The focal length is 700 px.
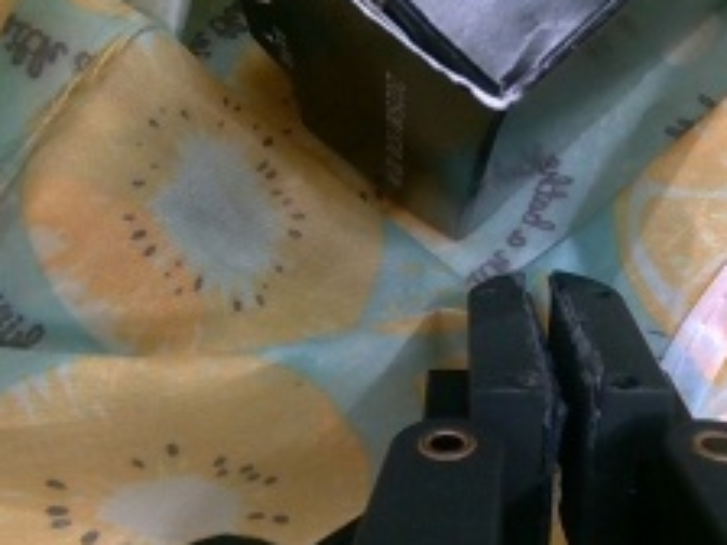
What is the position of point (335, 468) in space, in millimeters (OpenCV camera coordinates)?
(-3, 27, 98)

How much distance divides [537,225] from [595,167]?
0.015m

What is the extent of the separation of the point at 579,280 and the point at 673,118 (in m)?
0.041

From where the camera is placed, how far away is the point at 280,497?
0.103m

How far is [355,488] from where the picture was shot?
9.5 centimetres

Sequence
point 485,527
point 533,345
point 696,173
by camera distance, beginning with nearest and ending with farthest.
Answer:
point 485,527, point 533,345, point 696,173

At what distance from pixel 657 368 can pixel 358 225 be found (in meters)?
0.054

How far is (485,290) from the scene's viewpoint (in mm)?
95

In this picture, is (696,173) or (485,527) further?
(696,173)

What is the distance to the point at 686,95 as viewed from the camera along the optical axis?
0.115 metres

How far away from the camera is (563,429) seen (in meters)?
0.078

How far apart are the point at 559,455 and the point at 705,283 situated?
0.152 ft

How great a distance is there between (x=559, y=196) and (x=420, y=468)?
6.4 cm

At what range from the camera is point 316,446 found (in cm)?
10.7

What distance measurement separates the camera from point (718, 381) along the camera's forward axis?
92mm

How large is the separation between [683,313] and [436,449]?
5.7 centimetres

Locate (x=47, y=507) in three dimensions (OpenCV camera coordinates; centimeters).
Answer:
(-4.5, 3.4, 10.8)

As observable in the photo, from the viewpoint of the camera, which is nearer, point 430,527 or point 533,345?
point 430,527

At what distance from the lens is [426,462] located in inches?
2.62

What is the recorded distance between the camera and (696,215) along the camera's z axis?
0.109 m

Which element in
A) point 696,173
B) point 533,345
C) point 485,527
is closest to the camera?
point 485,527

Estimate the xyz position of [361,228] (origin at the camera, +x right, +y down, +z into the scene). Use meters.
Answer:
(0.000, -0.007, 0.112)
